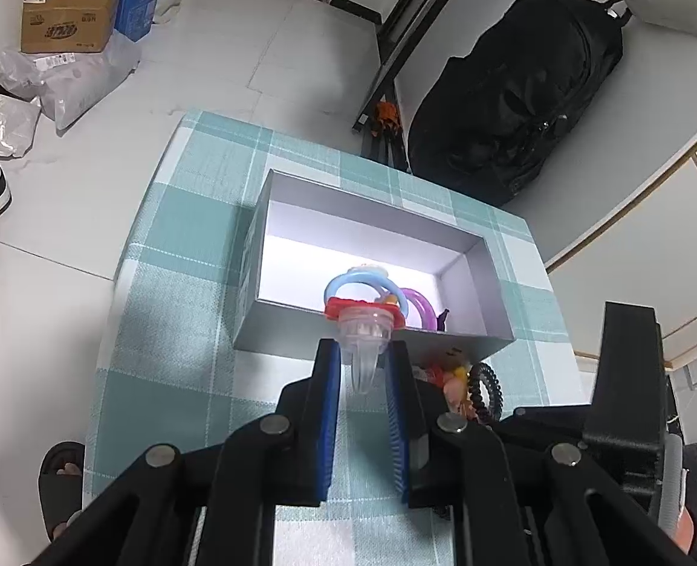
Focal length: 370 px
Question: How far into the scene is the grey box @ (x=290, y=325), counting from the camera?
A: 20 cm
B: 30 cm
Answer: A

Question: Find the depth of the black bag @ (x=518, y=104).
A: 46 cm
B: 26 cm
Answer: A

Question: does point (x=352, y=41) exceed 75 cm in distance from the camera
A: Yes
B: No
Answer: A

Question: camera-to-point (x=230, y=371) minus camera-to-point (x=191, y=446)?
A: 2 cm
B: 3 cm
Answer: B

